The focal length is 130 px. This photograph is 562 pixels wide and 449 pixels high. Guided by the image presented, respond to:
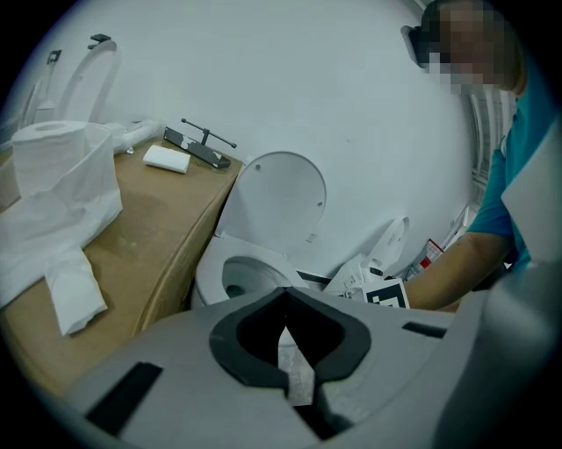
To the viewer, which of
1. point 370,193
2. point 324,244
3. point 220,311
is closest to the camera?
point 220,311

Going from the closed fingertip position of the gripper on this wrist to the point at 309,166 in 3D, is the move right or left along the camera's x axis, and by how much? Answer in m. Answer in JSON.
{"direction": "right", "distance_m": 0.087}

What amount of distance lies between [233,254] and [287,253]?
268 millimetres

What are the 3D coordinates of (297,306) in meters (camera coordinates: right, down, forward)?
(0.010, 0.057, 0.082)

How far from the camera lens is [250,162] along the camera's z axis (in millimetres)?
405

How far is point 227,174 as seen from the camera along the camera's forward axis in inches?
16.60

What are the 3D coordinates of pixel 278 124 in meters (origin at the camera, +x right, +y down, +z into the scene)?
(-0.019, -0.457, 0.533)

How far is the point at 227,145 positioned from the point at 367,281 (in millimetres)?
1250

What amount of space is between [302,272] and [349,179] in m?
0.85

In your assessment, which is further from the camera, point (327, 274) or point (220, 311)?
point (327, 274)

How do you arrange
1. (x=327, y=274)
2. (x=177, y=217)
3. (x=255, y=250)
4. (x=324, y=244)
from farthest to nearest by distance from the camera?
(x=327, y=274) → (x=324, y=244) → (x=255, y=250) → (x=177, y=217)

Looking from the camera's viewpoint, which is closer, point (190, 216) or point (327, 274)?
point (190, 216)

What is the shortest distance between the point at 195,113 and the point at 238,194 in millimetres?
476

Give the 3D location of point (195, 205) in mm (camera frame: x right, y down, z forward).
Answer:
(-154, -31, 208)

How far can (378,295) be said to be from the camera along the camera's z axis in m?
0.15

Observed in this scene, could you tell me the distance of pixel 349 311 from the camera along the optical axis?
62 millimetres

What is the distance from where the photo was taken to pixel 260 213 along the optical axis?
1.641ft

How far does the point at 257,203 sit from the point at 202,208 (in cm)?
27.5

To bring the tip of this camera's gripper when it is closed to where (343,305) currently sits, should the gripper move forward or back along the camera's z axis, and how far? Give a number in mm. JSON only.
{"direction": "back", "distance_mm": 40}

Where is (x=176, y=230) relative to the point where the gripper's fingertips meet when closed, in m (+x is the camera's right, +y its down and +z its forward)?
(-0.149, -0.044, 0.037)

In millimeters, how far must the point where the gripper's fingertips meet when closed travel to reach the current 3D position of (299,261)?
988

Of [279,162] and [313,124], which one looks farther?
[313,124]

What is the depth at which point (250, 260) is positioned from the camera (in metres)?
0.54

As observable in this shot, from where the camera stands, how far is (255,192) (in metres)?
0.46

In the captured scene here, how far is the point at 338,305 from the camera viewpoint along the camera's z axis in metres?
0.07

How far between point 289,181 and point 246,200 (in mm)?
168

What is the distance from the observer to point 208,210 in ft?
0.71
